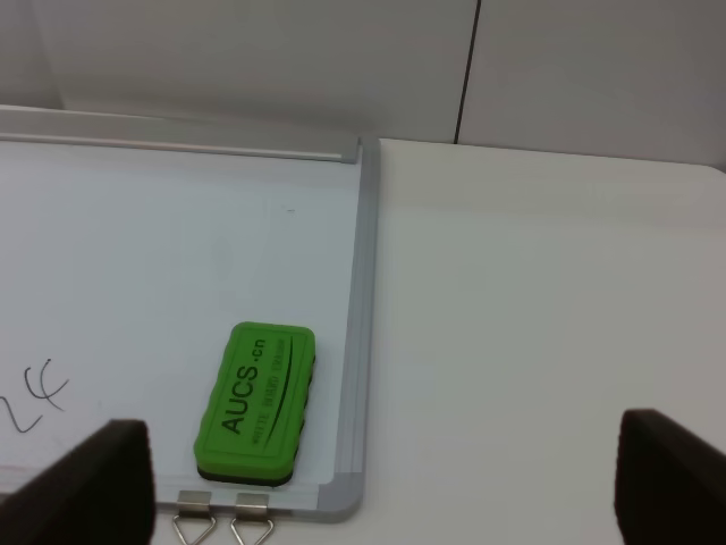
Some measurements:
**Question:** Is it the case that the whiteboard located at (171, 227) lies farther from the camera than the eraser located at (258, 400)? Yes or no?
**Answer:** yes

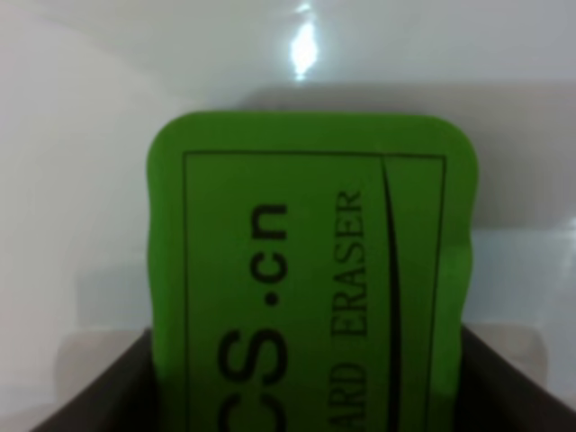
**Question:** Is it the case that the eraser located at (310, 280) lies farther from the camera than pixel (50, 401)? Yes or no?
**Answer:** no

